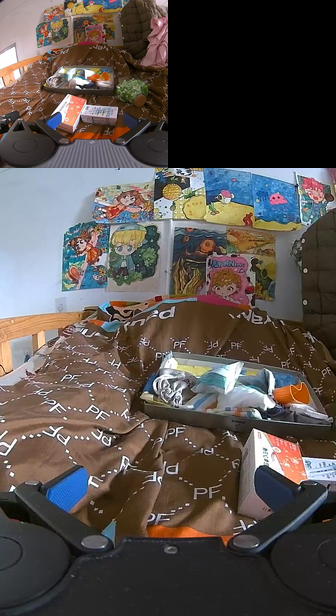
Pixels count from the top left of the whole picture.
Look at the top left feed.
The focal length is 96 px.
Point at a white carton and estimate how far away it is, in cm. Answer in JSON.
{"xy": [100, 114], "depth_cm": 27.5}
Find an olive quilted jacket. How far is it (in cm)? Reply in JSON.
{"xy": [136, 28], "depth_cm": 64.7}
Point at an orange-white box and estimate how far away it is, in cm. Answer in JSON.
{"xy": [70, 111], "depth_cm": 27.9}
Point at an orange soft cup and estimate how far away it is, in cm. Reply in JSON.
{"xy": [101, 77], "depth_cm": 45.5}
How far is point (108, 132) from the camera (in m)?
0.244
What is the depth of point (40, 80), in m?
0.505
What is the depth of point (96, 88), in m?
0.434
